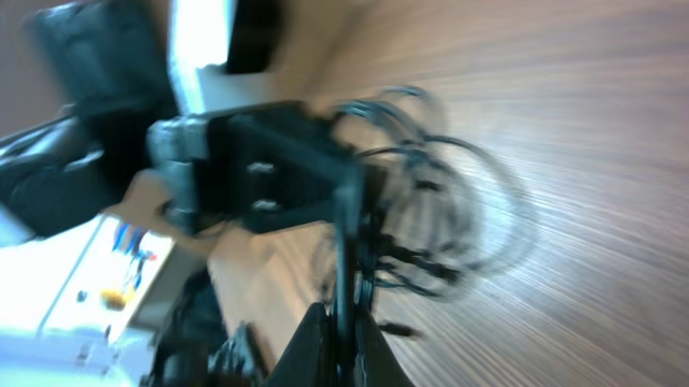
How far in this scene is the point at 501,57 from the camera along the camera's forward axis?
0.426 metres

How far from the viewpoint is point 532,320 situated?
268 millimetres

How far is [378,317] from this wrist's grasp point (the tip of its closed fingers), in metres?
0.313

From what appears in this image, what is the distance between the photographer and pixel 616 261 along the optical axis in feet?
0.801

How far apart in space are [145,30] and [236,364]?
1.528ft

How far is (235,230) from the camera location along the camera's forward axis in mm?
868

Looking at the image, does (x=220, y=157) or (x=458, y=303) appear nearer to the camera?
(x=220, y=157)

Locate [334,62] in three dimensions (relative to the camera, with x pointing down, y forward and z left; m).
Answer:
(-0.324, 0.869, 0.016)

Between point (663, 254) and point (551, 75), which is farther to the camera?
point (551, 75)

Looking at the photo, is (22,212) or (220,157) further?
(22,212)

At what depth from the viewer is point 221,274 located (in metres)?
0.805

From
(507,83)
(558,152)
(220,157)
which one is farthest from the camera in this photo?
(507,83)

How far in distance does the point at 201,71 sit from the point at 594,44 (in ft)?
1.196

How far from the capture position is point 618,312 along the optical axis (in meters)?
0.231

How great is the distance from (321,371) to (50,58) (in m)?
0.249

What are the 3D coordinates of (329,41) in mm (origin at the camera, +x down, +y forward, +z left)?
(-406, 933, 29)

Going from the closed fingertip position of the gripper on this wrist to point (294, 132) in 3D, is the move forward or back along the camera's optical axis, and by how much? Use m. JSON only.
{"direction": "forward", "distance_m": 0.078}

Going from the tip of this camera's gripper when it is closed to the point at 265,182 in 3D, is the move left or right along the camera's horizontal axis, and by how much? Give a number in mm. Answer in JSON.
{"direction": "left", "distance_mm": 39}

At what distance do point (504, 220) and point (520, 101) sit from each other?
0.140 metres

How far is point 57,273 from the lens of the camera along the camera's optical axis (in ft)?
6.466

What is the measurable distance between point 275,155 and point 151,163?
0.376 feet

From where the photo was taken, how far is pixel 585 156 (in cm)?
29.4

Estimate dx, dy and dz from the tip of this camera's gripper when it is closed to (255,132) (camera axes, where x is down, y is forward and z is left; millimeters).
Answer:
(-64, 75, 41)

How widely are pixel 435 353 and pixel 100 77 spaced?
0.335 metres

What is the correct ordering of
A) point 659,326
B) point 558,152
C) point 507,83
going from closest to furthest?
point 659,326 < point 558,152 < point 507,83

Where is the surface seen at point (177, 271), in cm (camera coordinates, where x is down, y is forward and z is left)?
(45.9, 202.2, 95.3)

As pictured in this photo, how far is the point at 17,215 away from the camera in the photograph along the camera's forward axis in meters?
0.213
